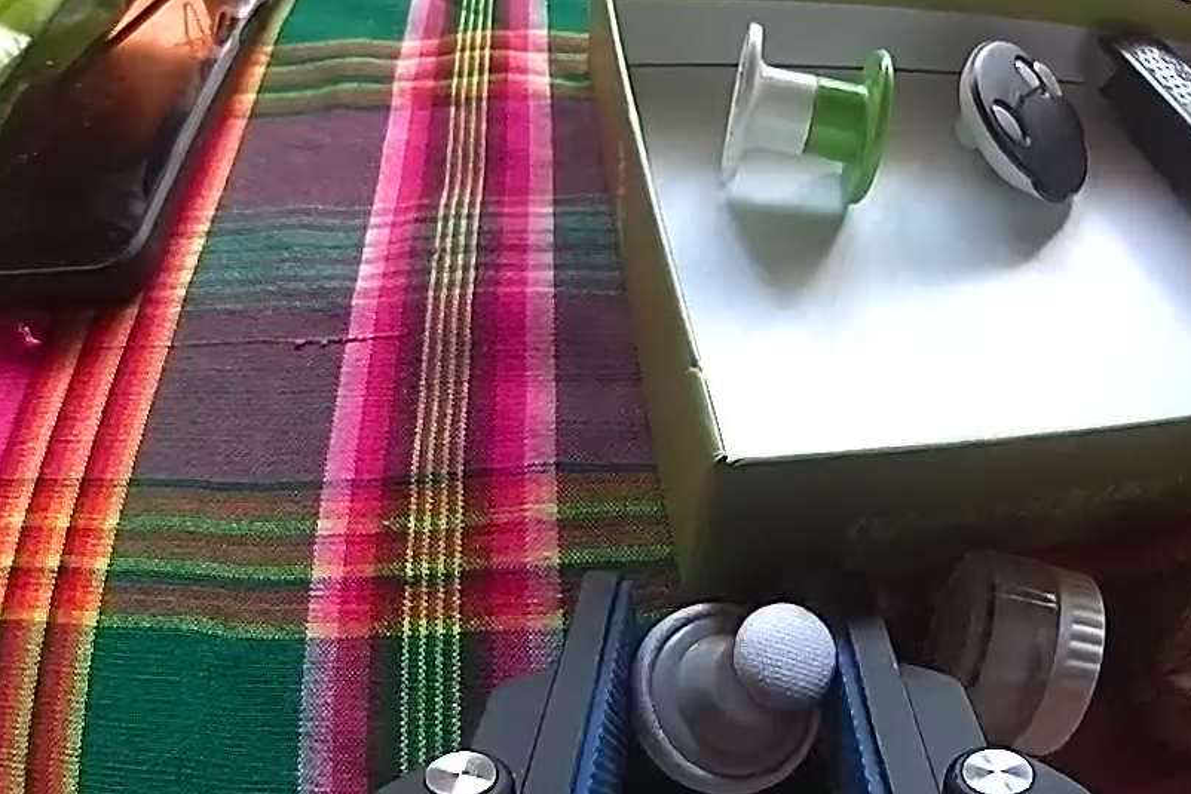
(1) Seen through the back of a slide of this image, which side holds the box at 949,365, right or left?
Solution: Left.
(2) Should a rope on the white ball be pulled rightwards to centre it in the frame?
Solution: No.
(3) To move the white ball to the centre of the picture, should it be slid right or left?
Solution: Left.
